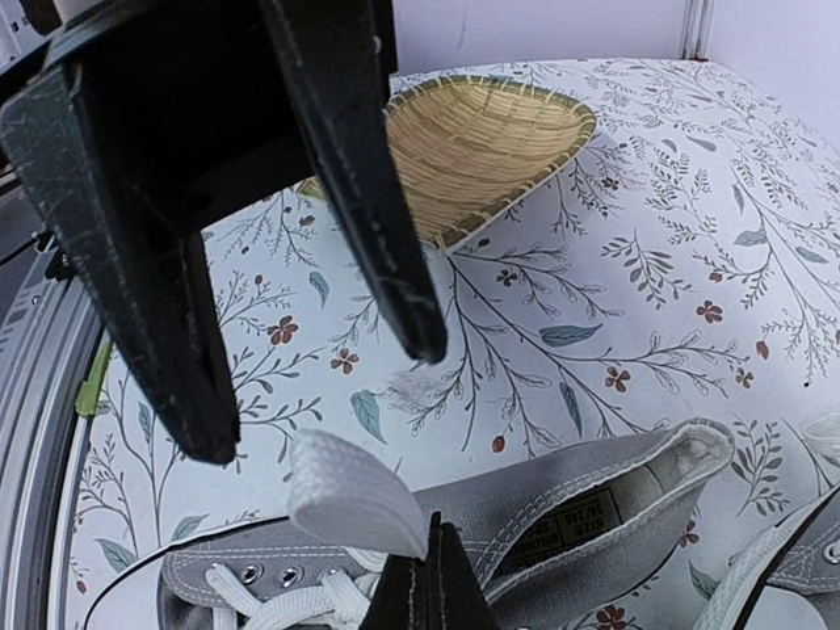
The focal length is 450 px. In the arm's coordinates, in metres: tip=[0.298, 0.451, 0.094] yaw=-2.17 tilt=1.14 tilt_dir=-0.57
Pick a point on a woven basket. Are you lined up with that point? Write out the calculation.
Woven basket: at (477, 141)
Where the gripper would land if it went straight down: (427, 540)
Error right in the picture: about 0.043 m
Error up in the picture: about 0.306 m
Picture right, in the arm's axes = (cos(yaw), sin(yaw)) = (cos(-2.17), sin(-2.17)) = (-0.564, -0.826)
Picture up, in the arm's axes = (-sin(yaw), cos(yaw)) = (0.826, -0.564)
Move = error right * picture right + error up * picture up = 0.043 * (-0.564, -0.826) + 0.306 * (0.826, -0.564) = (0.229, -0.208) m
New position = tip + move = (0.298, 0.451) + (0.229, -0.208) = (0.527, 0.243) m
Distance to move = sqrt(0.229^2 + (-0.208)^2) = 0.309 m
Lined up (within 0.02 m)? 0.309 >= 0.02, so no
